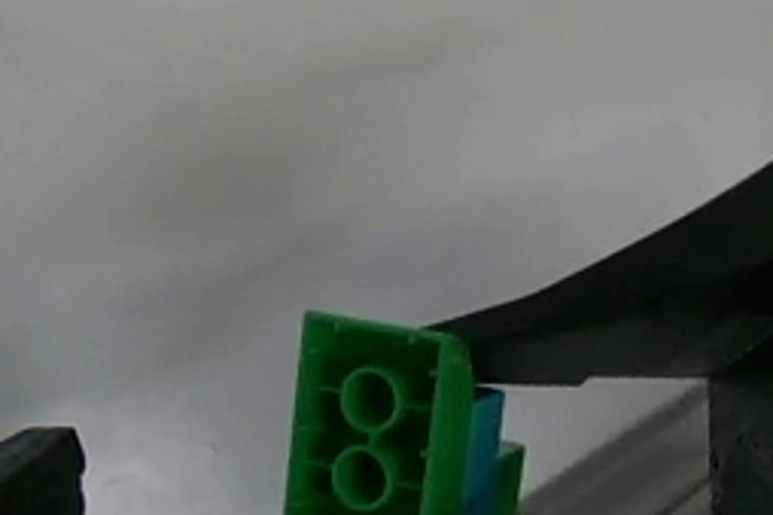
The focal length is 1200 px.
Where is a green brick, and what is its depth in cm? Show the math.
Position in the image: (384, 403)
Edge pixels: (292, 431), (467, 450)
Span in the image = √((467 - 292)² + (450 - 431)²) = 176 px
Physical span ≈ 3.6 cm
Distance = focal length × physical span / span in the image = 1200 × 3.6 / 176 = 24.5 cm
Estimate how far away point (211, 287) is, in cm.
35.3
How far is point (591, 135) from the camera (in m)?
0.480
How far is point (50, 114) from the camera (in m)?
0.311
